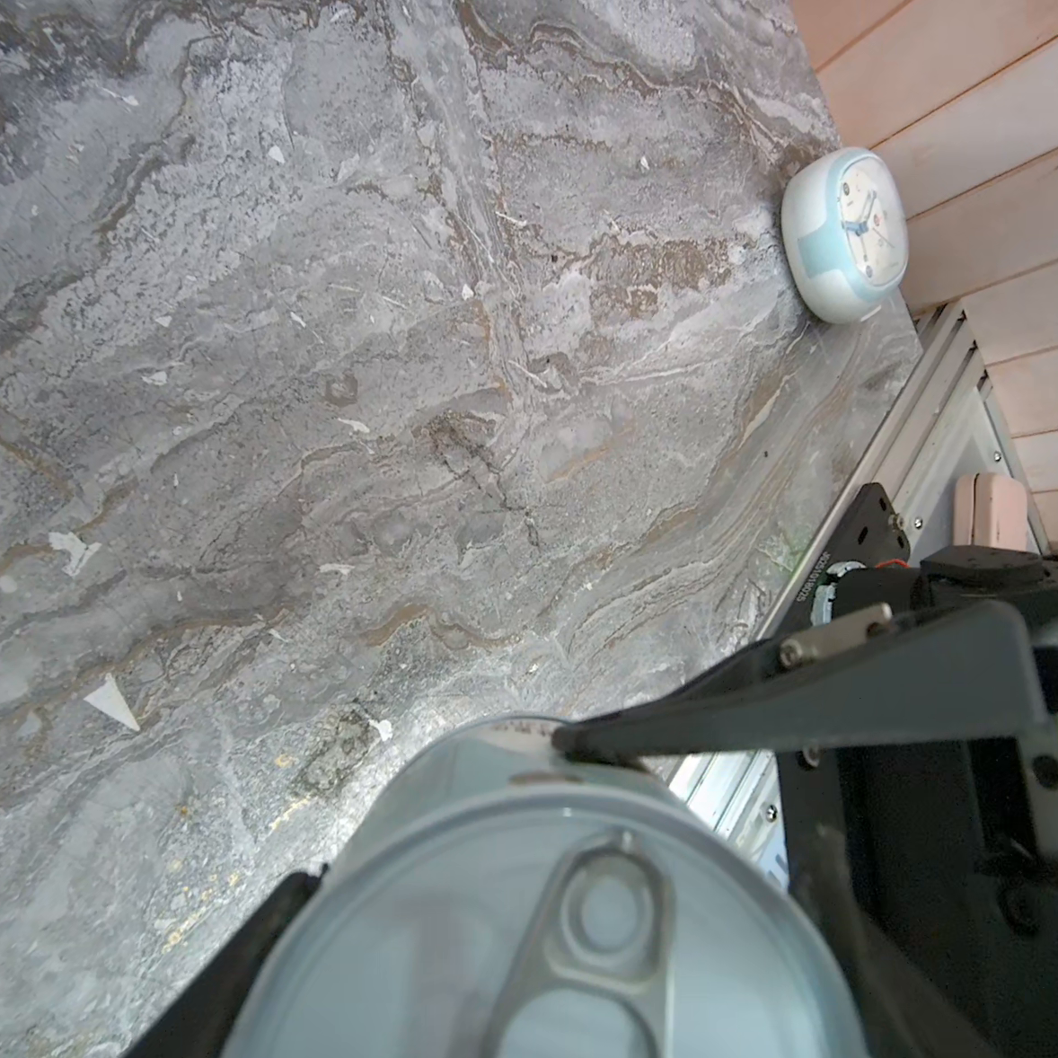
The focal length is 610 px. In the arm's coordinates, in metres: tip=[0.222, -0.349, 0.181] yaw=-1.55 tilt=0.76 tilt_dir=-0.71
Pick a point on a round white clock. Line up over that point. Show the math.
Round white clock: at (843, 219)
Where the gripper would land: (542, 903)
Gap right in the image ≈ 0.301 m
Gap up in the image ≈ 0.264 m
Image right, in the arm's axes = (cos(yaw), sin(yaw)) = (cos(-1.55), sin(-1.55)) = (0.021, -1.000)
Image up, in the arm's axes = (-sin(yaw), cos(yaw)) = (1.000, 0.021)
Move = gap right × image right + gap up × image up = 0.301 × (0.021, -1.000) + 0.264 × (1.000, 0.021) = (0.270, -0.295) m
New position = tip + move = (0.222, -0.349) + (0.270, -0.295) = (0.492, -0.644) m
Distance to move = √(0.270² + (-0.295)²) = 0.400 m
Lined up to begin with (within 0.02 m)? 0.400 ≥ 0.02, so no
